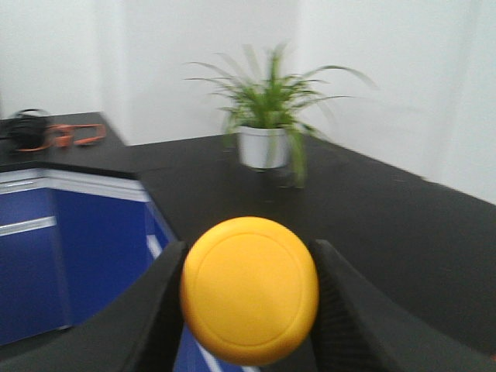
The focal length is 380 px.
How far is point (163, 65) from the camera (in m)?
1.392
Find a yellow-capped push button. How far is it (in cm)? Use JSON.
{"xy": [250, 284], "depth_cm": 8.8}
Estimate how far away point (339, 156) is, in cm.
122.9
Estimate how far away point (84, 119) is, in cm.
168.2
